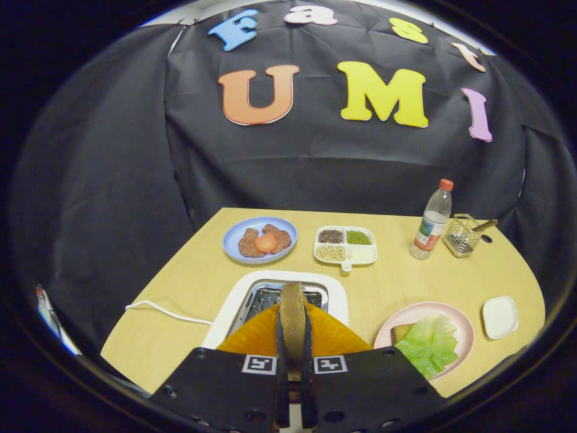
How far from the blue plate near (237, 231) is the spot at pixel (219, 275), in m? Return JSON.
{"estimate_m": 0.180}
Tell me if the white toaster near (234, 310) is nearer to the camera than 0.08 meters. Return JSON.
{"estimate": false}
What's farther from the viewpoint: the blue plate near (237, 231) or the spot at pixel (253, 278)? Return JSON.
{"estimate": "blue plate near (237, 231)"}
